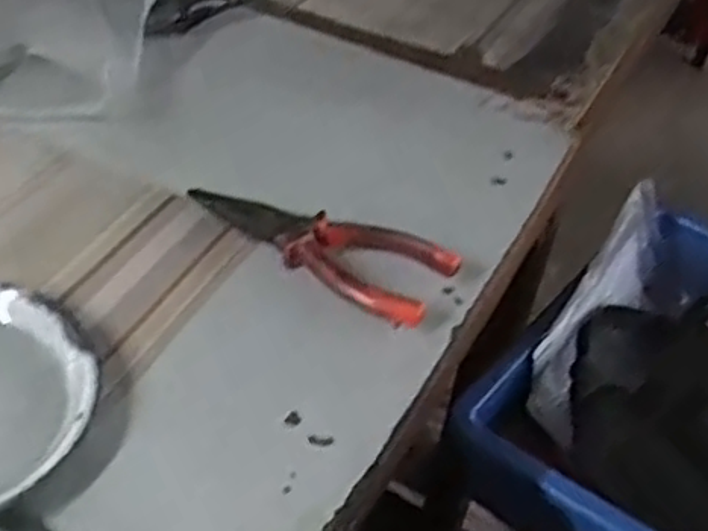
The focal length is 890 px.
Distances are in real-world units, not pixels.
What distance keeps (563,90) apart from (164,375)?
0.369 metres

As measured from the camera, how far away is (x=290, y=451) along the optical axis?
1.226ft

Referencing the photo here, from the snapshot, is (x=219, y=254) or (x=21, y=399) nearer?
(x=21, y=399)

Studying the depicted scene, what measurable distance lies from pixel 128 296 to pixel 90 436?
0.273 feet

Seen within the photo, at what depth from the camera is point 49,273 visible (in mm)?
431

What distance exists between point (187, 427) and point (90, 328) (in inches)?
2.91

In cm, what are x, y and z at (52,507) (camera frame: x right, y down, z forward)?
(-11.6, 9.3, 34.1)

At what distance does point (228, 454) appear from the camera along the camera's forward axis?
372 mm

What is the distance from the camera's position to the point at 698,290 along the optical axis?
696 millimetres

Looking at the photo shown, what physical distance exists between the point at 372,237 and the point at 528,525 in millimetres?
187

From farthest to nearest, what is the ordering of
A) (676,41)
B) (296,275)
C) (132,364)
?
(676,41), (296,275), (132,364)

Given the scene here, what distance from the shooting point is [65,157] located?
1.646 ft

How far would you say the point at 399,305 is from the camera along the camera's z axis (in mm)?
428

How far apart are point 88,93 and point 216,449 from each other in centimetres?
26.5

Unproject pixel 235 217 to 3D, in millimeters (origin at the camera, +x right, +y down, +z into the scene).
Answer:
(-63, -26, 474)

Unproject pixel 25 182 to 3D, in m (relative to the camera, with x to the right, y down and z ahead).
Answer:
(-0.180, -0.045, 0.482)

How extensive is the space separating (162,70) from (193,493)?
357mm

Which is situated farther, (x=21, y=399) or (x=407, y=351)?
(x=407, y=351)

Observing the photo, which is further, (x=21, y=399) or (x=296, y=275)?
(x=296, y=275)

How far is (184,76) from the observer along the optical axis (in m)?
0.627

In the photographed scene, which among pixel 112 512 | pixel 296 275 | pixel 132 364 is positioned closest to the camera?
pixel 112 512

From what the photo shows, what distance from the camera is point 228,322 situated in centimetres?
42.7

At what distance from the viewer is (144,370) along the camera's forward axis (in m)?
0.402
